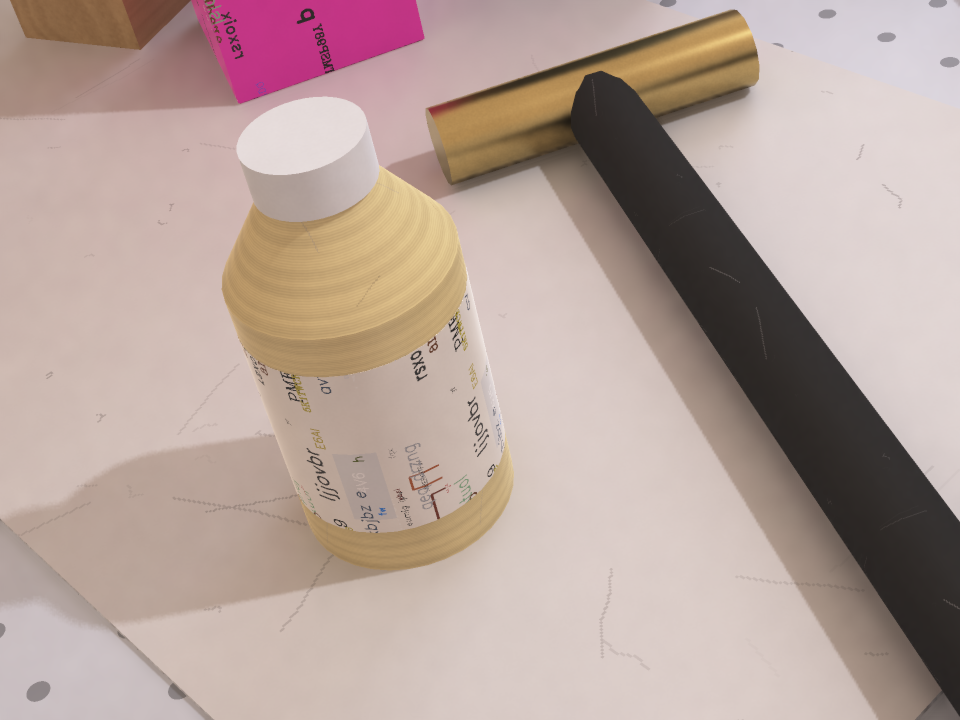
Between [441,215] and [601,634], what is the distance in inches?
4.28

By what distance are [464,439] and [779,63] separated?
0.228 metres

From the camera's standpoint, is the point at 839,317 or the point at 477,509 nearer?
the point at 477,509

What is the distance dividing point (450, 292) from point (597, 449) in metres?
0.082

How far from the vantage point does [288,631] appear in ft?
1.319

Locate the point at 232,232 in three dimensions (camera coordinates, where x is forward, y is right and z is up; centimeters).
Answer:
(53.5, -8.4, 4.3)

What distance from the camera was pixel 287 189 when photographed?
0.346 m

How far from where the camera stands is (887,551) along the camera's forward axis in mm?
359

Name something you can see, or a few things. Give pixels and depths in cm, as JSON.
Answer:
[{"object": "hammer", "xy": [732, 297], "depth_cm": 42.8}]

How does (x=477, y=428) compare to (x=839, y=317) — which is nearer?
(x=477, y=428)

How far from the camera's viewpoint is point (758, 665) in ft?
1.211

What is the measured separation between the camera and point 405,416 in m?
0.376

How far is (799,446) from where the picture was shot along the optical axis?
0.391m

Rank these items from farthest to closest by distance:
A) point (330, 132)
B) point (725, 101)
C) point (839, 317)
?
point (725, 101), point (839, 317), point (330, 132)

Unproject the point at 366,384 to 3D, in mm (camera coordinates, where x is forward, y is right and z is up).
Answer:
(366, -26, -6)

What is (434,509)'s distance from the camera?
39.8 centimetres

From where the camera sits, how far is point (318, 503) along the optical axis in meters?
0.403

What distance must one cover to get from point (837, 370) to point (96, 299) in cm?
24.9
